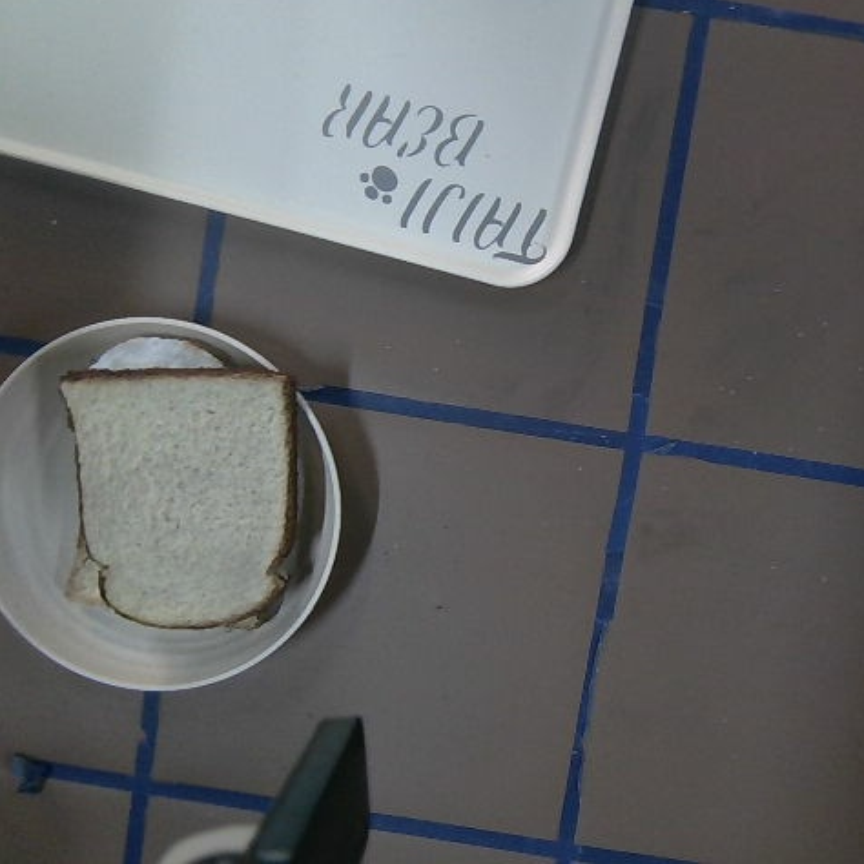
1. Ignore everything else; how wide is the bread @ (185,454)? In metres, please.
approx. 0.107 metres
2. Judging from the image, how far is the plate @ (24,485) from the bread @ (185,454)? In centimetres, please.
approx. 11.3 centimetres
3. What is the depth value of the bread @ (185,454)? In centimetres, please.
approx. 43.1 centimetres
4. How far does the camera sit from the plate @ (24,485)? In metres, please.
approx. 0.467 metres
